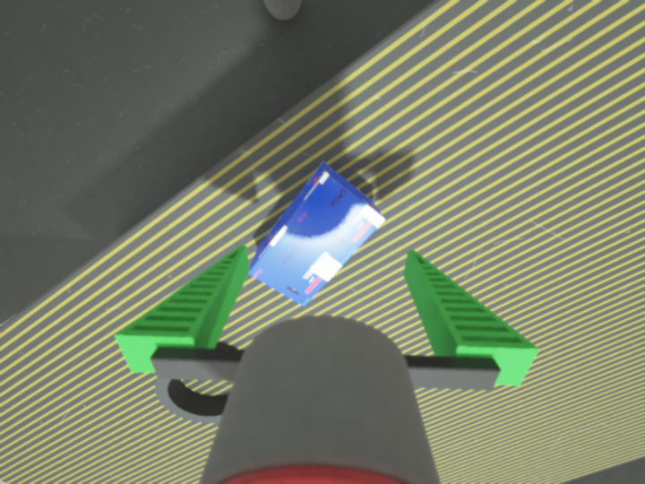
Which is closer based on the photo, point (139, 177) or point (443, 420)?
point (443, 420)

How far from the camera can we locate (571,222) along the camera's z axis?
24.7cm

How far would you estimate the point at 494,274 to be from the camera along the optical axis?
0.880ft

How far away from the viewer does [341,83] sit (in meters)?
0.193

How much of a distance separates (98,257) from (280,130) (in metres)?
0.198

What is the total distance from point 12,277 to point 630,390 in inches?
62.45

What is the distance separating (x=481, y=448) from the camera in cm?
40.1

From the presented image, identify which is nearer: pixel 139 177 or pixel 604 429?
pixel 604 429

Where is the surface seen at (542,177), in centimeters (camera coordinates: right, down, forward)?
(18.2, -5.4, 22.8)

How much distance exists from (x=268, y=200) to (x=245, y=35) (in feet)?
2.220

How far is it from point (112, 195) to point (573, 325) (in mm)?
1092

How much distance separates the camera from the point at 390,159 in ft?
0.711

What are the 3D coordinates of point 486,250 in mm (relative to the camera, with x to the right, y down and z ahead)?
(153, 8, 256)

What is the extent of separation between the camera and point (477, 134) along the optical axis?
0.211 m

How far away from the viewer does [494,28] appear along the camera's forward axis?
0.182 meters

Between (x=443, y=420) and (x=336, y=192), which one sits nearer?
(x=336, y=192)

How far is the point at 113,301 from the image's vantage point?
26.4 centimetres
